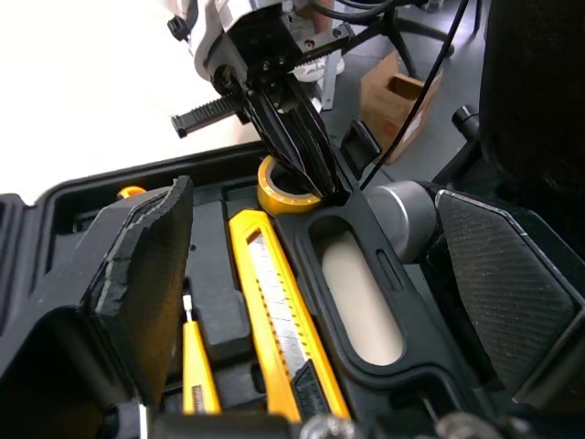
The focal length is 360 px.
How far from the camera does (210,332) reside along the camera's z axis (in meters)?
0.180

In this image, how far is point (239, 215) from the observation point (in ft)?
0.761

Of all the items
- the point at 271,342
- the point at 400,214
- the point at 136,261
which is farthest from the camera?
the point at 400,214

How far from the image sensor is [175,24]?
0.251 metres

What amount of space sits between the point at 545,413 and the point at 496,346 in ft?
0.046

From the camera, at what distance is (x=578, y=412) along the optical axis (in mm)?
54

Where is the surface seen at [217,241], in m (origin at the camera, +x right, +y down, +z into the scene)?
(-0.047, 0.015, 0.220)

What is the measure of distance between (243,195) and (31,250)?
136 millimetres

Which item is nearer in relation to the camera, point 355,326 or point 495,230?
point 495,230

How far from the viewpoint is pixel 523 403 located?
72 mm

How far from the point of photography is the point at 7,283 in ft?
0.646

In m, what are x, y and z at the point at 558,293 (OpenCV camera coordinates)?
(0.045, 0.013, 0.059)

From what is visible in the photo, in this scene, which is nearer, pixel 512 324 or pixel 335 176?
pixel 512 324

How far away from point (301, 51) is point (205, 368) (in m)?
0.187

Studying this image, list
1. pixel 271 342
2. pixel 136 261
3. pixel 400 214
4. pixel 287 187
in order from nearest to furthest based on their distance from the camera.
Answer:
pixel 136 261, pixel 271 342, pixel 287 187, pixel 400 214

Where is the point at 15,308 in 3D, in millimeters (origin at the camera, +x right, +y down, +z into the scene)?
(-146, 48, 184)

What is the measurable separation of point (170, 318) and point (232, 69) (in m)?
0.180

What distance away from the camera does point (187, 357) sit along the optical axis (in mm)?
173

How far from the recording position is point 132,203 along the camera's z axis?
74 mm

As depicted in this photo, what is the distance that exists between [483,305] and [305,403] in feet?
0.358

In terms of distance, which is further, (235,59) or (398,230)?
(398,230)

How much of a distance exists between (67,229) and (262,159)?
13.9 cm

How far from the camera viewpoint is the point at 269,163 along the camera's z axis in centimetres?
23.8
